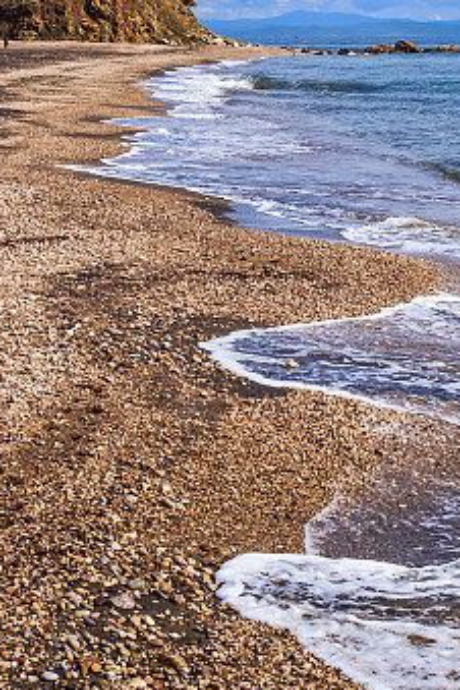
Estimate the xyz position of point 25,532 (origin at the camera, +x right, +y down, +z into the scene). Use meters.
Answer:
(-1.07, 0.96, 5.68)

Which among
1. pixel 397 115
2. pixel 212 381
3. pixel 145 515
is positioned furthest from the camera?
pixel 397 115

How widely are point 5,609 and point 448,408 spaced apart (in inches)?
167

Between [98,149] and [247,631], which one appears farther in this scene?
[98,149]

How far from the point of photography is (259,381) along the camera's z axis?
830 centimetres

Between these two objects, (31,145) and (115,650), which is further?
(31,145)

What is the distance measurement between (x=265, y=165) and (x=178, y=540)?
16.9 meters

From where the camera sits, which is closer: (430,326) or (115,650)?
(115,650)

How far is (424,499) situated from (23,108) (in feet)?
80.5

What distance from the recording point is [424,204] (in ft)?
58.4

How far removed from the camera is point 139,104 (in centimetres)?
3423

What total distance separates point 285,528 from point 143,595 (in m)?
1.16

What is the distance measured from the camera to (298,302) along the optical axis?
10.8 m

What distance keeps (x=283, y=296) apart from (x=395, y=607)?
5931 mm

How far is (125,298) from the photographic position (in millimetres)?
10230

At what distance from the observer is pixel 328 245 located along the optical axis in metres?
13.5

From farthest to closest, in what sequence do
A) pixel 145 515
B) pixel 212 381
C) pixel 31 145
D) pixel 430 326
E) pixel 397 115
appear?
1. pixel 397 115
2. pixel 31 145
3. pixel 430 326
4. pixel 212 381
5. pixel 145 515

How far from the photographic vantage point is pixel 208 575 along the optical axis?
5466mm

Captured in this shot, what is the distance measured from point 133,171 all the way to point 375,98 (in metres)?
30.6

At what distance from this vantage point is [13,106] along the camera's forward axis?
94.8ft

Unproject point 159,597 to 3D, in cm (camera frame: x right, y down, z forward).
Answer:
(-33, 121, 521)

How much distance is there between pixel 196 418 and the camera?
24.4 feet

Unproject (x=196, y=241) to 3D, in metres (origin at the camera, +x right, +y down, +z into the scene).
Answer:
(-0.45, -1.39, 13.10)
